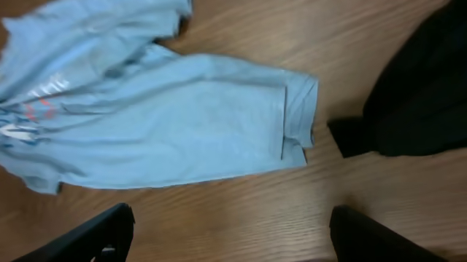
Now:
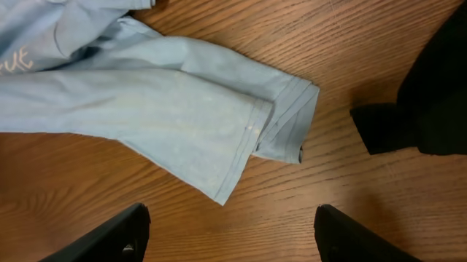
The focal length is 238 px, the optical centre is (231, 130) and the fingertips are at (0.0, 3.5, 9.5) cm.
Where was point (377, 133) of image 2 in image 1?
[349, 140]
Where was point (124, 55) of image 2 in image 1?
[150, 73]
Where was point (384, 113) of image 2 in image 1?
[353, 124]
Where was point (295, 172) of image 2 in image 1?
[285, 175]
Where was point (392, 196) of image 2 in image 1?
[364, 195]
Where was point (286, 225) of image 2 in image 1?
[277, 223]
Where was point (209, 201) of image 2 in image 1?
[211, 202]
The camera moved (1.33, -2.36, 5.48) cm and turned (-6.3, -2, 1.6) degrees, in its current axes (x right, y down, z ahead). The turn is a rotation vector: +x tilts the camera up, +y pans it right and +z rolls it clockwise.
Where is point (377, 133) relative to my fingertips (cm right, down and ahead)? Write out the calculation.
In image 1: (349, 140)
Lens distortion: small
Without the rotation = (349, 140) rotated by (6.3, 2, -1.6) degrees = (360, 110)
Disparity in y = 110 - 133 = -23 px
Pixels from centre = 110 - 130 = -20 px
Depth = (focal length · move down - pixels from centre · move ahead) / disparity = (238 · (-2.36) - (-20) · 5.48) / (-23) = (-561.68 - (-109.6)) / (-23) = -452.08 / (-23) = 19.7 cm
Right of the camera ≈ 12.3 cm
Down from the camera ≈ 0.3 cm
From the fingertips = (right, down, depth) - fingertips = (12.3, 0.3, 19.7) - (0.0, 3.5, 9.5) = (12.3, -3.2, 10.2) cm
Between the fingers? no
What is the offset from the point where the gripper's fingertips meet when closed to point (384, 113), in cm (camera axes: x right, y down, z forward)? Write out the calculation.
In image 1: (353, 124)
Lens distortion: small
Without the rotation = (353, 124) rotated by (6.3, 2, -1.6) degrees = (364, 94)
Disparity in x = 364 - 384 = -20 px
Pixels from centre = 364 - 231 = 133 px
Depth = (focal length · move right - pixels from centre · move ahead) / disparity = (238 · 1.33 - 133 · 5.48) / (-20) = (316.54 - 728.84) / (-20) = -412.3 / (-20) = 20.6 cm
Right of the camera ≈ 13.5 cm
Down from the camera ≈ -1.4 cm
From the fingertips = (right, down, depth) - fingertips = (13.5, -1.4, 20.6) - (0.0, 3.5, 9.5) = (13.5, -4.9, 11.1) cm
Between the fingers? no
